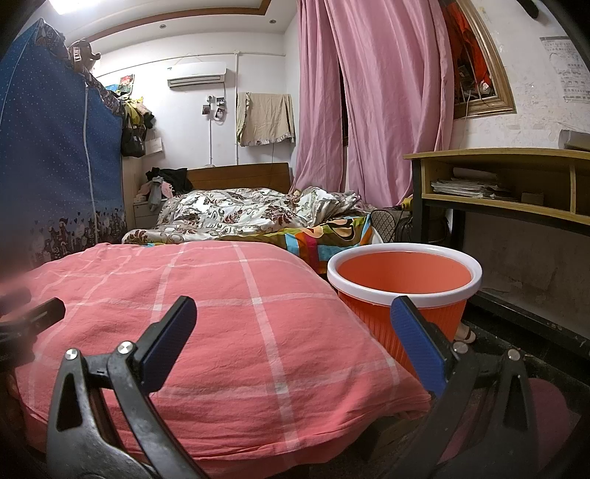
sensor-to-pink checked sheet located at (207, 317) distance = 0.6 feet
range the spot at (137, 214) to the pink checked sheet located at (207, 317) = 8.0 feet
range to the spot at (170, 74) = 7.0 feet
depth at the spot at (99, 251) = 1.2 feet
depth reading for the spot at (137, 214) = 6.7 feet
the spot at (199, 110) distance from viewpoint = 8.1 feet
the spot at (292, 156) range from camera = 9.4 feet
